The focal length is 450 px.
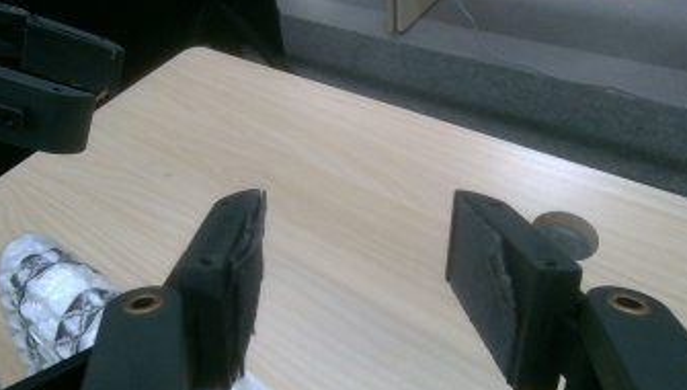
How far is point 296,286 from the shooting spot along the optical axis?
0.361 meters

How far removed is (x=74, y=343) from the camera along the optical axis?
131 mm

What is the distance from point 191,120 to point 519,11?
1676 mm

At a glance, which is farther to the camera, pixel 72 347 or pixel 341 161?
pixel 341 161

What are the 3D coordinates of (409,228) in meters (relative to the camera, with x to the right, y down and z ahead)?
(0.056, 0.029, 0.387)

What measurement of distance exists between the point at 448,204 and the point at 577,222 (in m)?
0.104

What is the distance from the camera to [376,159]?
0.447 m

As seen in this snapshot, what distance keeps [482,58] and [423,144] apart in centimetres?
131.7

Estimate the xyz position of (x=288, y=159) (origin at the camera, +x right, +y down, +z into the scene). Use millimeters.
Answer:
(-58, -37, 460)

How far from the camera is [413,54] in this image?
1.689 meters

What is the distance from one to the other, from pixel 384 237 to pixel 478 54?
1439 millimetres

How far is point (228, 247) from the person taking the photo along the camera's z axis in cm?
7.7

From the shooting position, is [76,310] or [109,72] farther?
[109,72]

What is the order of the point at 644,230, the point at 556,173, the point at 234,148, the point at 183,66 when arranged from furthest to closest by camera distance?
the point at 183,66, the point at 234,148, the point at 556,173, the point at 644,230

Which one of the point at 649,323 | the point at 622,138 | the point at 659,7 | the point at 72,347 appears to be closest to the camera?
the point at 649,323

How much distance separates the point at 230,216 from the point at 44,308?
9.6 cm

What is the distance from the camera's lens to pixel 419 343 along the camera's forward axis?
0.320m

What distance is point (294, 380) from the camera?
12.24 inches

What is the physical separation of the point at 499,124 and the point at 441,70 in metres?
0.333

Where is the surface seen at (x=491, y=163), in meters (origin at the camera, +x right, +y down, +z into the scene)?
(0.138, -0.030, 0.428)

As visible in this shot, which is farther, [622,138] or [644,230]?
[622,138]

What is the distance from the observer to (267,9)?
131.2 cm

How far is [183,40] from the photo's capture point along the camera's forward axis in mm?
1411
